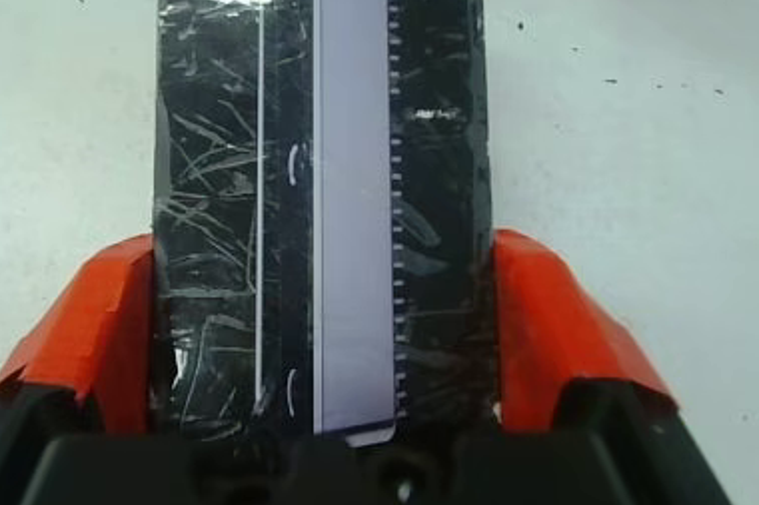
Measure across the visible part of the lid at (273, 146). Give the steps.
Physical size ≈ 6.0 cm
Edges: (158, 146), (486, 146)
Size in the image = 486 − 158 = 328 px
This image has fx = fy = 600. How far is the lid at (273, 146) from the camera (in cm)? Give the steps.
Distance from the camera = focal length × physical size / size in the image = 600 × 6.0 / 328 = 11.0 cm
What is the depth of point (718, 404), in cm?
14.8
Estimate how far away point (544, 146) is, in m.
0.163
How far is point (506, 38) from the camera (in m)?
0.173
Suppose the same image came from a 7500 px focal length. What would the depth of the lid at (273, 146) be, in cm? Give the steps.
Distance from the camera = focal length × physical size / size in the image = 7500 × 6.0 / 328 = 137.2 cm
